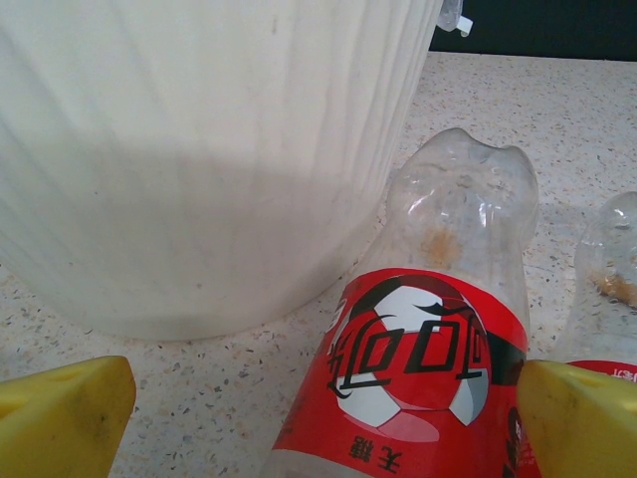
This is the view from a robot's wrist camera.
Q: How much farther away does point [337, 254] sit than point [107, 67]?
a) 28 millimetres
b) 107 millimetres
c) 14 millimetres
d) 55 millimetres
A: b)
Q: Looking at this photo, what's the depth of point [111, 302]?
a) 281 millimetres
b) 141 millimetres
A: b)
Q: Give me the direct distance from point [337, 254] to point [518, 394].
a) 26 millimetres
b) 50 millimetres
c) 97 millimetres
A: c)
